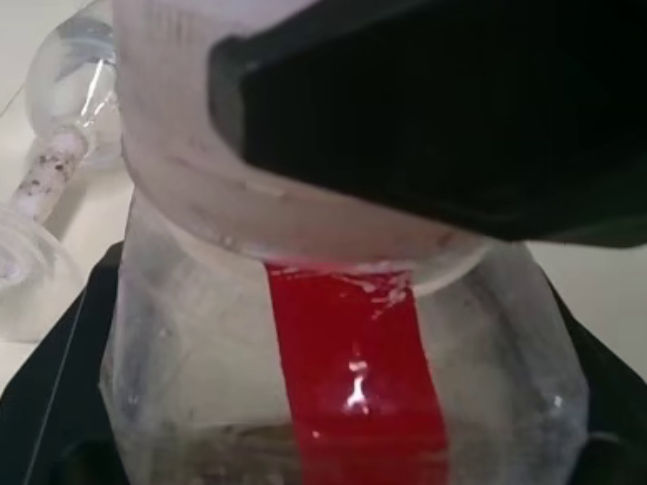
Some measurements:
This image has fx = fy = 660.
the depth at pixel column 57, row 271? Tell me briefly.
Seen from the camera, pixel column 57, row 271 lies at a depth of 25.0 cm.
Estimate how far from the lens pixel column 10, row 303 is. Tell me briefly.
Pixel column 10, row 303 sits 24.8 cm from the camera.
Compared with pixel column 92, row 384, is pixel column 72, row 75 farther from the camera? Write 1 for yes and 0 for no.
1
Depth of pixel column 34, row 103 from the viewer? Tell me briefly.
Seen from the camera, pixel column 34, row 103 lies at a depth of 26.7 cm.
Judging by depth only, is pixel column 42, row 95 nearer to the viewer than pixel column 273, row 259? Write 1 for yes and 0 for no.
0
